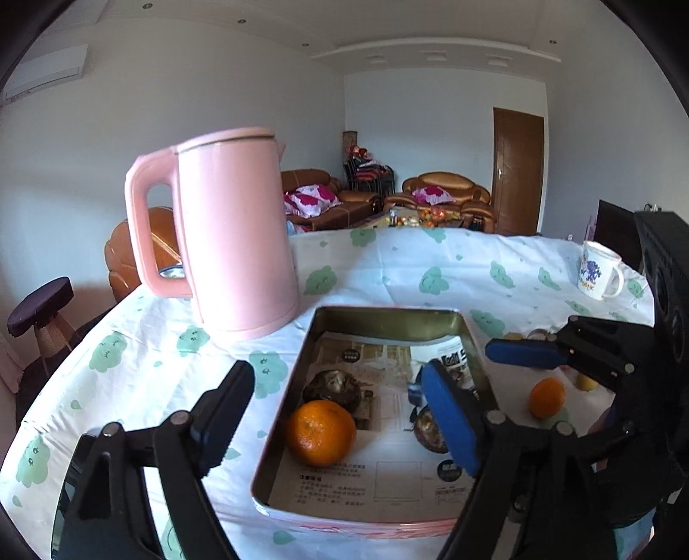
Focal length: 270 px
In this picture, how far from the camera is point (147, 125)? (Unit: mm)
1472

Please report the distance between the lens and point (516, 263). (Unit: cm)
41.7

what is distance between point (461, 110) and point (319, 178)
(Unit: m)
2.614

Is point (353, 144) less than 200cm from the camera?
no

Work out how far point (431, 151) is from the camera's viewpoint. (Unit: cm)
364.6

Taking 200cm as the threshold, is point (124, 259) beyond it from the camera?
no

